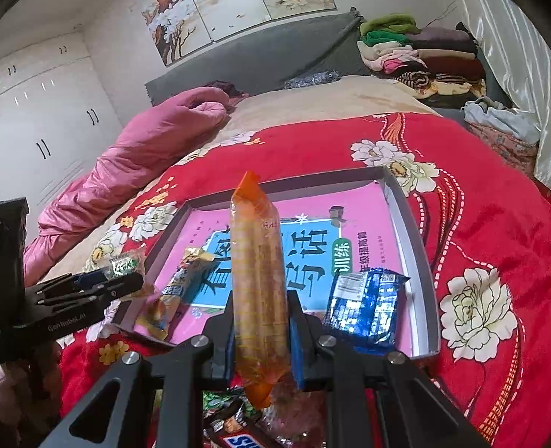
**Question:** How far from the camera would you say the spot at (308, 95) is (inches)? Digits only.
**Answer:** 41.4

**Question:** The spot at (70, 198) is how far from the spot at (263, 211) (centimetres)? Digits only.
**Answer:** 80.4

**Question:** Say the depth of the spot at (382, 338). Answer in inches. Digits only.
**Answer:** 4.8

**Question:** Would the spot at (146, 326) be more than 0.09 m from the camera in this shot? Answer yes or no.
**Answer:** Yes

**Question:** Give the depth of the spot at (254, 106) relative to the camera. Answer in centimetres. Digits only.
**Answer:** 117.9

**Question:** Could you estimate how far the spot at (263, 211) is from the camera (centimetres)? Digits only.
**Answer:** 11.5

